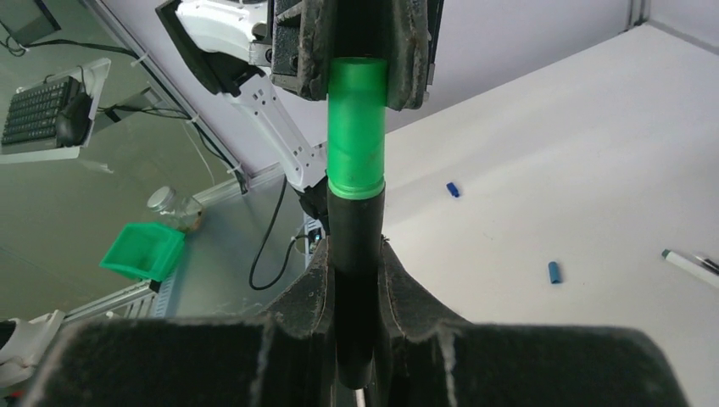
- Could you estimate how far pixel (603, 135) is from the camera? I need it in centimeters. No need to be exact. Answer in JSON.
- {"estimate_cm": 63}
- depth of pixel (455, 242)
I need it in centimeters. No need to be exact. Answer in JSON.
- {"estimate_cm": 61}
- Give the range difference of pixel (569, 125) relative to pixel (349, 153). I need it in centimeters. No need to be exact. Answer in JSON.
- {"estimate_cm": 58}
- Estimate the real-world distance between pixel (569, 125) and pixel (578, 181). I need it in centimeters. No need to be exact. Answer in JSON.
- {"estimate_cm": 15}
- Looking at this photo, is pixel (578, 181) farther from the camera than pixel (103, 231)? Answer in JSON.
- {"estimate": false}
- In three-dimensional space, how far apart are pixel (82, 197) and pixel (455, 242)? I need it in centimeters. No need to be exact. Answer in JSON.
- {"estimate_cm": 115}
